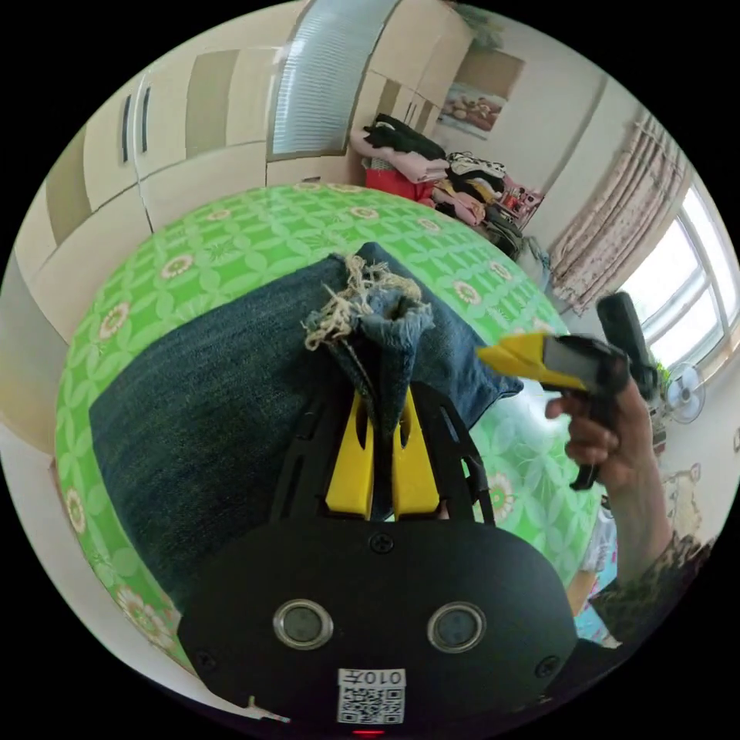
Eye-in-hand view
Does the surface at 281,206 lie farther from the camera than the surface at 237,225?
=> yes
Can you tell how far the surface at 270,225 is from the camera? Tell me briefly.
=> Its depth is about 38.8 cm.
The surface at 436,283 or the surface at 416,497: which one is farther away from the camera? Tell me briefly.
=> My answer is the surface at 436,283.
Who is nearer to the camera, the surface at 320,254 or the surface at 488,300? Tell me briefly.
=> That would be the surface at 320,254.
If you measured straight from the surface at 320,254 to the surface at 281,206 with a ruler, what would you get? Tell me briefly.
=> ~28.2 cm
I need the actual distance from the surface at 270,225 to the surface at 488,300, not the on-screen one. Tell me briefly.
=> Straight line: 52.0 cm.
